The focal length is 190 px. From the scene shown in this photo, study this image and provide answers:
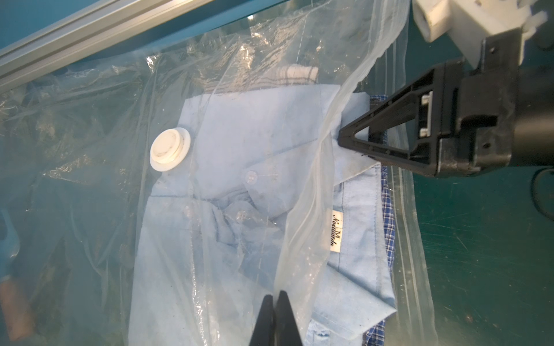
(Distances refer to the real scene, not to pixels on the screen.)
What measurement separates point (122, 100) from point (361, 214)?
380mm

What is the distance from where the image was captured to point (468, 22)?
12.4 centimetres

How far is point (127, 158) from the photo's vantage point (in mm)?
286

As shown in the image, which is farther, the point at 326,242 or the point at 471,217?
the point at 471,217

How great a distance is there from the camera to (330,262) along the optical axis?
16.1cm

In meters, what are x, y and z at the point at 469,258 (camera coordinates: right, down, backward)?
(0.186, 0.075, -0.185)

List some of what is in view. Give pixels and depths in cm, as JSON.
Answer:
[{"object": "light-blue shirt", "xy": [254, 134], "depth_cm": 20.3}]

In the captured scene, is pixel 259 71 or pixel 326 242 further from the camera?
pixel 259 71

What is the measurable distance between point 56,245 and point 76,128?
172mm

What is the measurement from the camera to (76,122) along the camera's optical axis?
0.320m

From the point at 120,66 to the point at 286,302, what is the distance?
42.6cm

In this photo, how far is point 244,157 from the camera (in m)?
0.197

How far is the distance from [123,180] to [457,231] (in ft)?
1.350

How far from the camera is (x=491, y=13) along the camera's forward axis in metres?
0.116

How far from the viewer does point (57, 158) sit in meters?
0.311

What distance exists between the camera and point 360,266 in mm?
156

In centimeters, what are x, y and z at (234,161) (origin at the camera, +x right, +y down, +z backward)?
(-4.2, -1.2, -19.9)

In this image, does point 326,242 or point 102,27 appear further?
point 102,27
